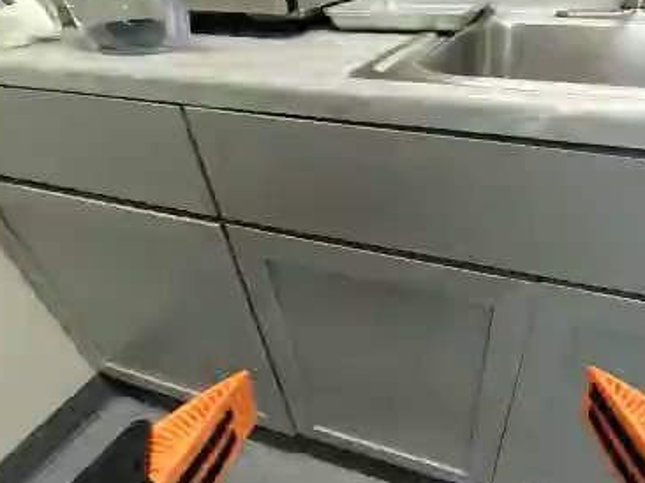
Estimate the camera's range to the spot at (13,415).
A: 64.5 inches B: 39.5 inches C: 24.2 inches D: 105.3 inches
B
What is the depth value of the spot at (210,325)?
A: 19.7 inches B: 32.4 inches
B
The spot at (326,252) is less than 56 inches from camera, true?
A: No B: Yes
B
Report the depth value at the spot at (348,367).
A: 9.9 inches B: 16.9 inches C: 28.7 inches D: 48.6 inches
C
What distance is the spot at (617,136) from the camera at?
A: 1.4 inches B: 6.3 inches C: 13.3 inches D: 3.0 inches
C
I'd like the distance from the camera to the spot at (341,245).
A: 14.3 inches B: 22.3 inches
B
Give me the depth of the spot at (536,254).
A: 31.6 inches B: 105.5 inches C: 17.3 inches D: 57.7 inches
C
